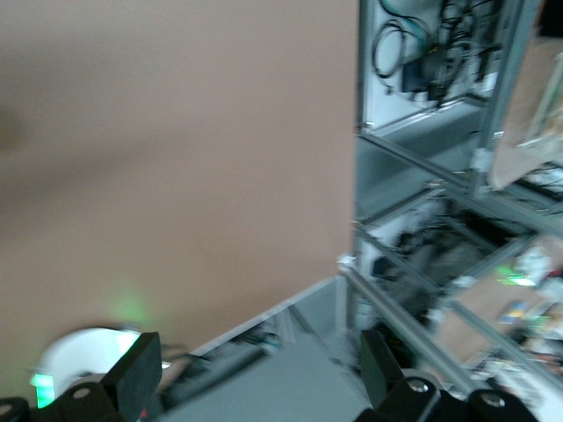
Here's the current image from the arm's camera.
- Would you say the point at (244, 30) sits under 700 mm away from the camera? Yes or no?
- Yes.
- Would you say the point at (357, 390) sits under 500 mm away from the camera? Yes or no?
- No.
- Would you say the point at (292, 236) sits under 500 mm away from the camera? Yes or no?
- No.
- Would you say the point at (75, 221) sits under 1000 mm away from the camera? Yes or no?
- Yes.
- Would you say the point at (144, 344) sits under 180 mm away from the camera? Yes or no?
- Yes.
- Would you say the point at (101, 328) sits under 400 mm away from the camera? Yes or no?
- No.
